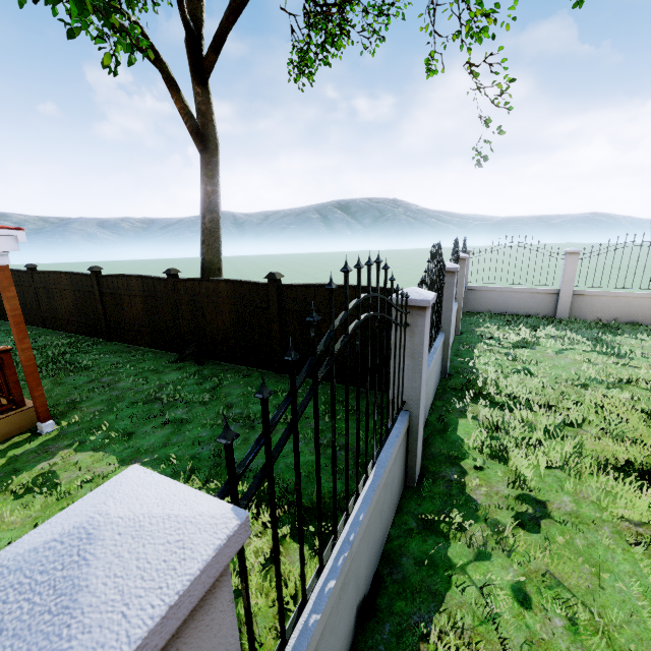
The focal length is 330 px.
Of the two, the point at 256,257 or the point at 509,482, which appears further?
the point at 256,257

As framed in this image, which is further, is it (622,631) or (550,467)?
(550,467)

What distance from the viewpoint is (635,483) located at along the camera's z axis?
3787 millimetres

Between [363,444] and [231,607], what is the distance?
4.15m

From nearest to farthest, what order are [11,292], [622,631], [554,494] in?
1. [622,631]
2. [554,494]
3. [11,292]

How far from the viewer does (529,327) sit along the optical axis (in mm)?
10258

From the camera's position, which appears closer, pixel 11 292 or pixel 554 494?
pixel 554 494

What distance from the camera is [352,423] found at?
17.4 feet

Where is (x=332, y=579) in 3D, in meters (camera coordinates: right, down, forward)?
(0.04, 1.50, 1.93)

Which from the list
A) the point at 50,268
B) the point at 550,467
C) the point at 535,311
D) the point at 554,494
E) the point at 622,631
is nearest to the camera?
the point at 622,631

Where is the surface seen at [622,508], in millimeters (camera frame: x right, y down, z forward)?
(3169, 1951, 3479)

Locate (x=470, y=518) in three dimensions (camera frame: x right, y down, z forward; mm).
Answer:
(1564, 2080, 3512)

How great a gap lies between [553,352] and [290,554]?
8.07 m

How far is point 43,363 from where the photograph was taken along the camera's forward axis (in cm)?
815

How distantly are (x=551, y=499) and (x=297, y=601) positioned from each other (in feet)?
9.88

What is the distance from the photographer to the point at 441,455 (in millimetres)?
4516

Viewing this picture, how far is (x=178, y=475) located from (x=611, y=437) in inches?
241

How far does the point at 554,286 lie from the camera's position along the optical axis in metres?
19.5

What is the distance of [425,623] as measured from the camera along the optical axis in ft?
8.46

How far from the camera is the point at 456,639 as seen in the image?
2.47 meters

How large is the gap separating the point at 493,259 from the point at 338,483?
40.9 metres

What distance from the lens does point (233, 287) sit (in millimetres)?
7293

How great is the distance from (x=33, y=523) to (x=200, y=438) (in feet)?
6.48
